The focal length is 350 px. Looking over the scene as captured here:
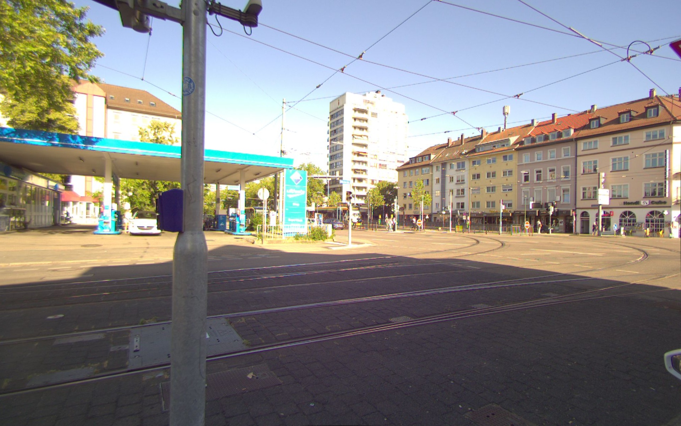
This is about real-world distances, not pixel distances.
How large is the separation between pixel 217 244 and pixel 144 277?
8785 millimetres

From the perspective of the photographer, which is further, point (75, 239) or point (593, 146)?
point (593, 146)

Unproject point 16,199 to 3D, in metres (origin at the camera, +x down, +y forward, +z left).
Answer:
(-1.07, 24.22, 22.64)

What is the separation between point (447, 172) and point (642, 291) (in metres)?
73.4

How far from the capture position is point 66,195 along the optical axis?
44684 millimetres

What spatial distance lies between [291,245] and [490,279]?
1064 cm

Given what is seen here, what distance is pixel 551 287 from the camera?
23.2 feet

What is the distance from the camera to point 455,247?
1589 cm

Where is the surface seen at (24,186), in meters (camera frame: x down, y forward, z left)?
(-2.08, 25.93, 23.67)

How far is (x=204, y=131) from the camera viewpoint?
171 centimetres

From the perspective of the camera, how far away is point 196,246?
593 inches

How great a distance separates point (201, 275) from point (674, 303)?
8941mm

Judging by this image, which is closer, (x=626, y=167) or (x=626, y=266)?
(x=626, y=266)

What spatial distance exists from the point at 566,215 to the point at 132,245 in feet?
201

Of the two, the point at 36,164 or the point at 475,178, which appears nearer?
the point at 36,164

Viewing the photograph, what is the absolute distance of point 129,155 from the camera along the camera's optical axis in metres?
21.6

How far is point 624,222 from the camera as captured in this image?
49.2 metres

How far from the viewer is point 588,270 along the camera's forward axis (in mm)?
9429

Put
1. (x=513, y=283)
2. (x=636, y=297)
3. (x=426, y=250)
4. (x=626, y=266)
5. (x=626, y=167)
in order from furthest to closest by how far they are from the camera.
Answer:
(x=626, y=167) > (x=426, y=250) > (x=626, y=266) > (x=513, y=283) > (x=636, y=297)

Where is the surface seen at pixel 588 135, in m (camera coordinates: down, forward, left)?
(-11.74, 53.24, -37.36)

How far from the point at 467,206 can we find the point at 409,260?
66015 millimetres

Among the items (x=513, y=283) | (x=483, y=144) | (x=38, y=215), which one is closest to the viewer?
(x=513, y=283)

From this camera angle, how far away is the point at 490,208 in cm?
6626
